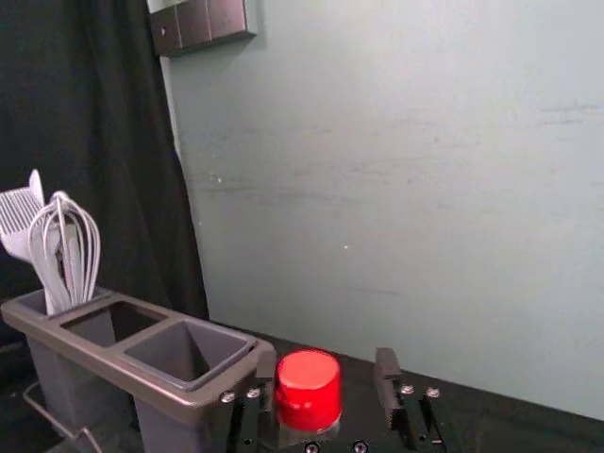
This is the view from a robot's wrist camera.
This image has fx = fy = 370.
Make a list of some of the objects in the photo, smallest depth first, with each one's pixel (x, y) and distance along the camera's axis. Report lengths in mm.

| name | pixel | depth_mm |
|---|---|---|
| red cylindrical cap | [308, 393] | 160 |
| gray utensil holder | [176, 368] | 236 |
| white whisk | [64, 244] | 290 |
| black curtain | [83, 102] | 786 |

